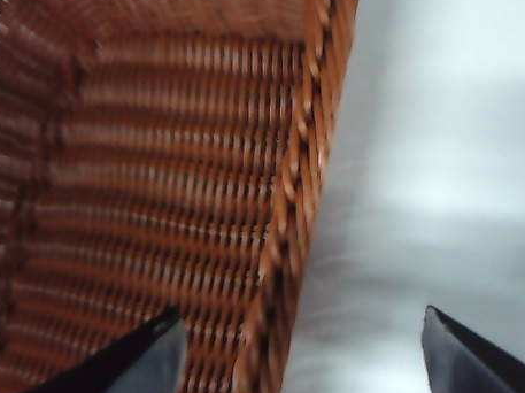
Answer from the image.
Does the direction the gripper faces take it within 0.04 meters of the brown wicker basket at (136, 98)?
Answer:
no
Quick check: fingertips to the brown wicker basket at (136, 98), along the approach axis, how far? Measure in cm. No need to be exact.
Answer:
16 centimeters
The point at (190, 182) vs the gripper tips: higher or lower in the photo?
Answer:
higher
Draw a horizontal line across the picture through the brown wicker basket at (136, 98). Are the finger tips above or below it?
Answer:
below
